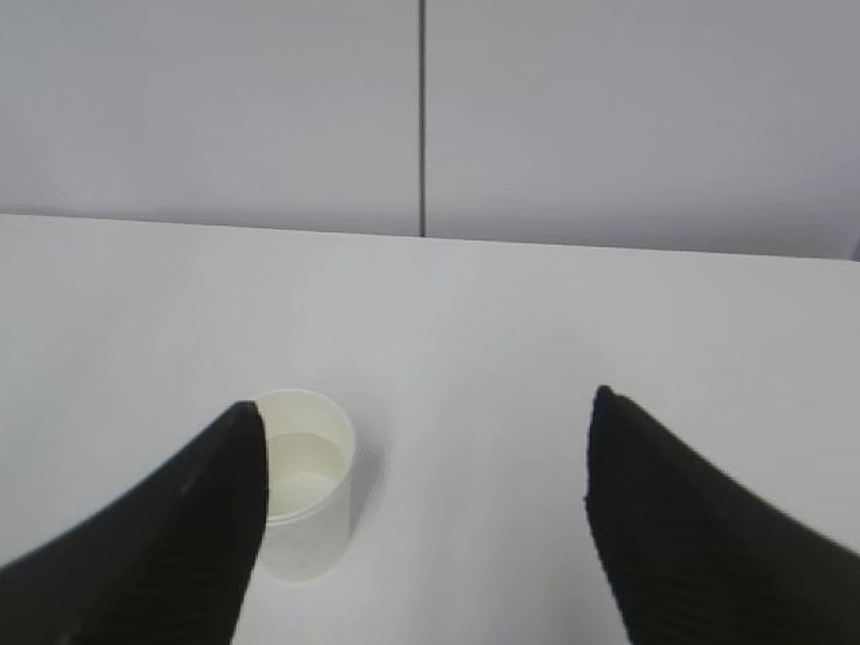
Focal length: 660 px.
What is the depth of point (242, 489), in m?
0.106
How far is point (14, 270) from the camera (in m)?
0.554
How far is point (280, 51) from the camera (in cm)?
48.7
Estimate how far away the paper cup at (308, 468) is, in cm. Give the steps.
True size: about 10.3 cm
Edges: (304, 391), (314, 577)
Size in the image = sqrt((314 - 304)^2 + (577 - 391)^2) = 186 px
Distance from the camera = focal length * true size / size in the image = 660 * 10.3 / 186 = 36.5 cm
